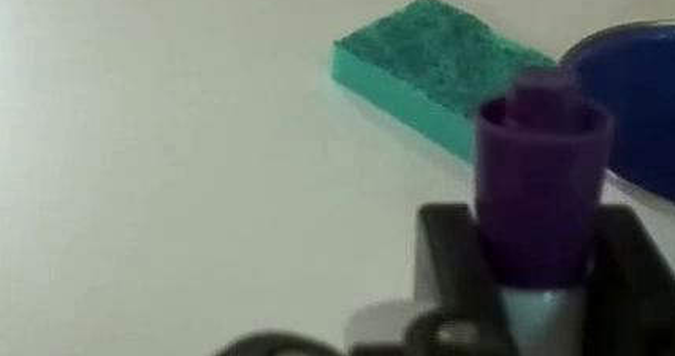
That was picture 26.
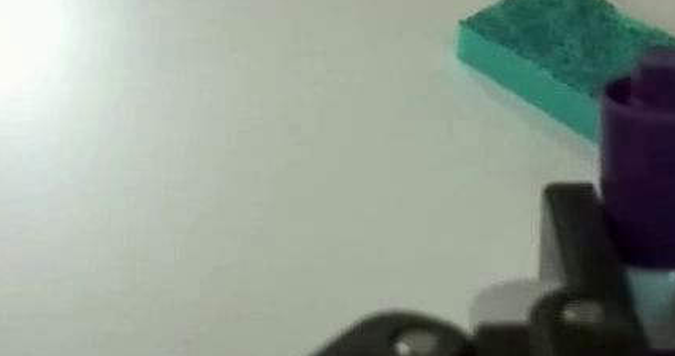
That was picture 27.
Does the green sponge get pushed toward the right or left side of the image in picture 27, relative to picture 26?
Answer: right
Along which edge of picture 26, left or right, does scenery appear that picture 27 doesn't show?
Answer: right
